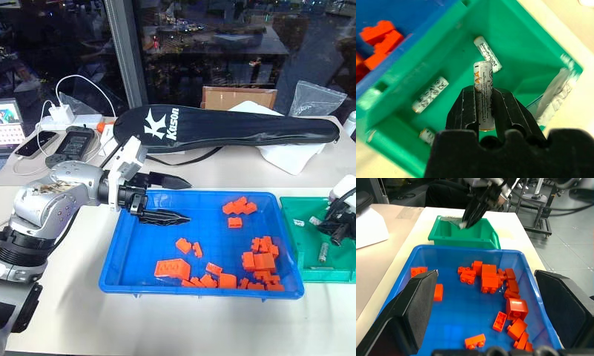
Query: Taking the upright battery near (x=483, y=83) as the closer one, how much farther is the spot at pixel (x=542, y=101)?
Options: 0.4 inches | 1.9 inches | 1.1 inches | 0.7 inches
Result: 1.1 inches
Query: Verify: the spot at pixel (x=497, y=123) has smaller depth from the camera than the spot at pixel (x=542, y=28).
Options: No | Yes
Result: Yes
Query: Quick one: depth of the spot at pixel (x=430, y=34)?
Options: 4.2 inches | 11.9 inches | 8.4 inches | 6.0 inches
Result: 4.2 inches
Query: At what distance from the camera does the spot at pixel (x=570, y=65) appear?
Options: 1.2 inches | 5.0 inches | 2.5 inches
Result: 5.0 inches
